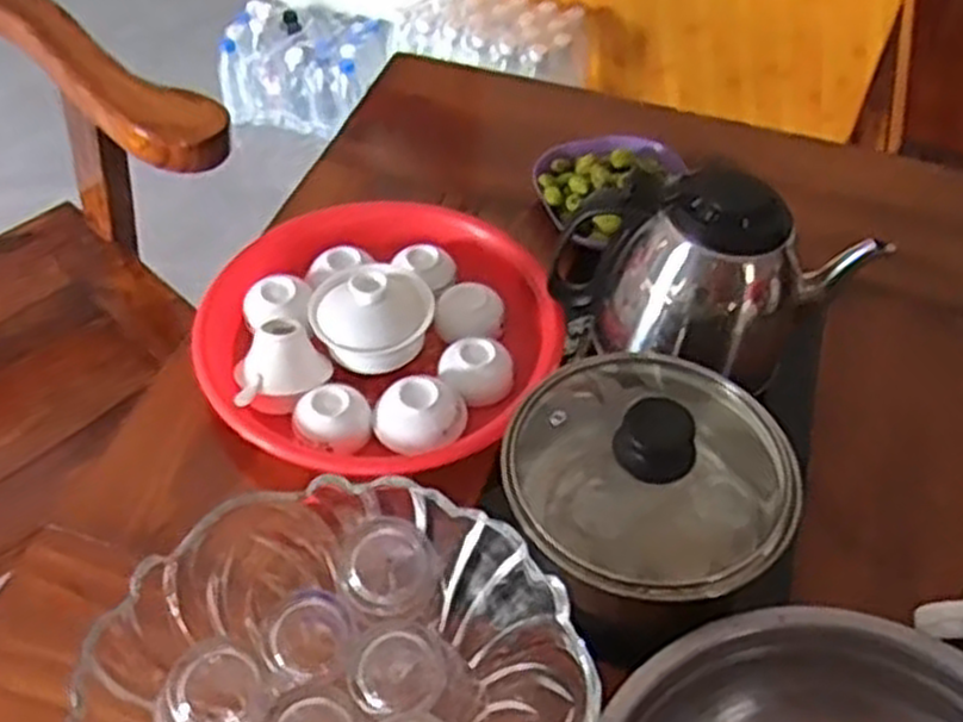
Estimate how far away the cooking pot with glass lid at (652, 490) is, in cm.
55.0
